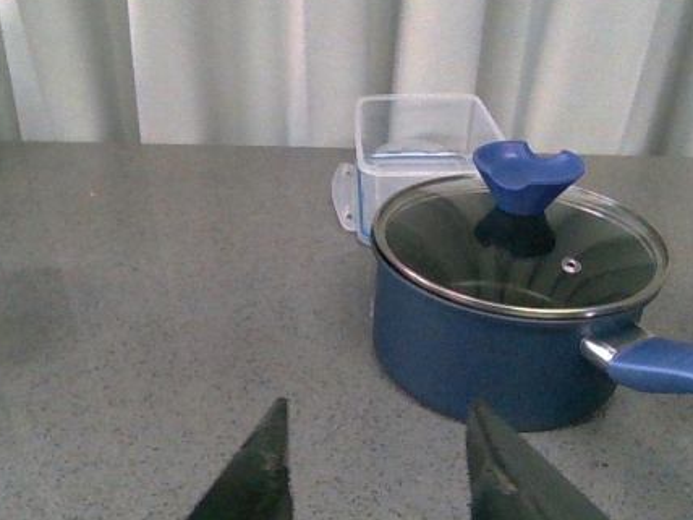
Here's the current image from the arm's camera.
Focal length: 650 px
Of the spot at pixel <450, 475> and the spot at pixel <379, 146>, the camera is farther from the spot at pixel <379, 146>.
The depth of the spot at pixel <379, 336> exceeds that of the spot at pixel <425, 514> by three inches.
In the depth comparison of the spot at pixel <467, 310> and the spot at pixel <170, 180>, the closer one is the spot at pixel <467, 310>.
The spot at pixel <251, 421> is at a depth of fifteen inches.
